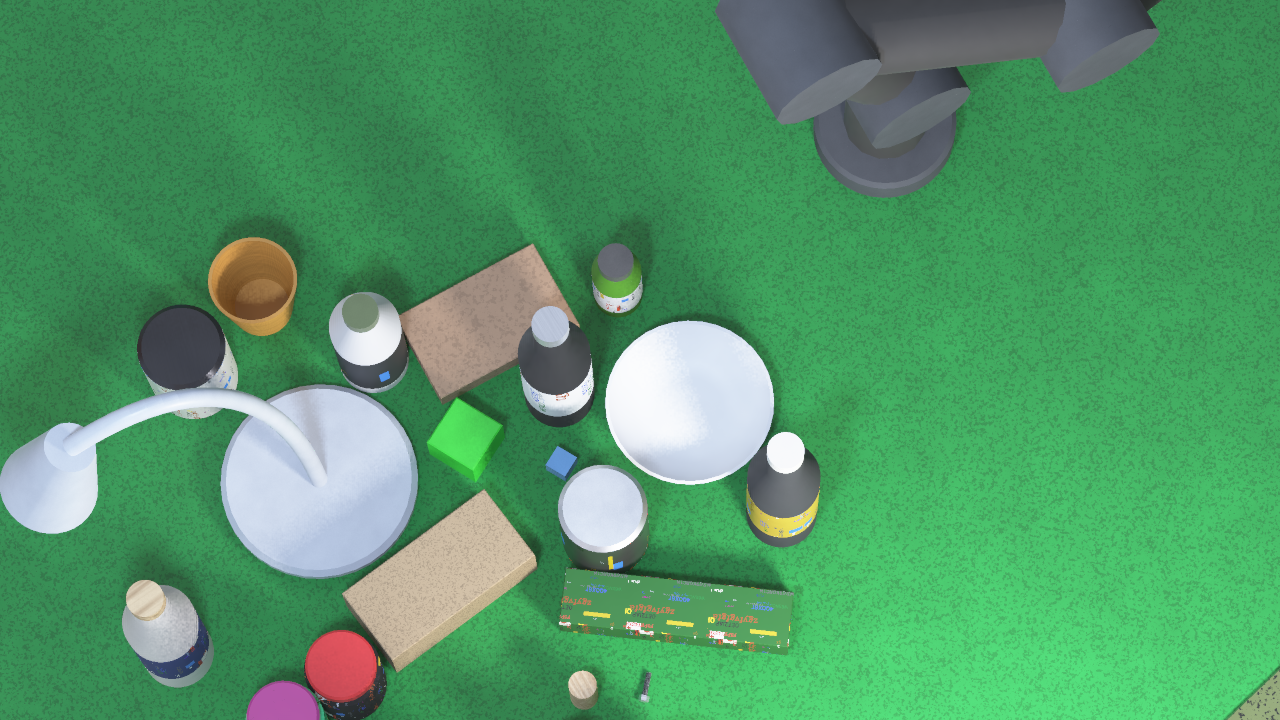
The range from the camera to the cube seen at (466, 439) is 12.4ft.
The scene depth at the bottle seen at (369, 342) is 12.2ft.
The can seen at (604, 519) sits 12.1ft from the camera.
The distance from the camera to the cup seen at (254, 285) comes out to 12.7ft.
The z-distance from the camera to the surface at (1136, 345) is 12.6ft.
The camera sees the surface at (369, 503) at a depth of 12.5ft.
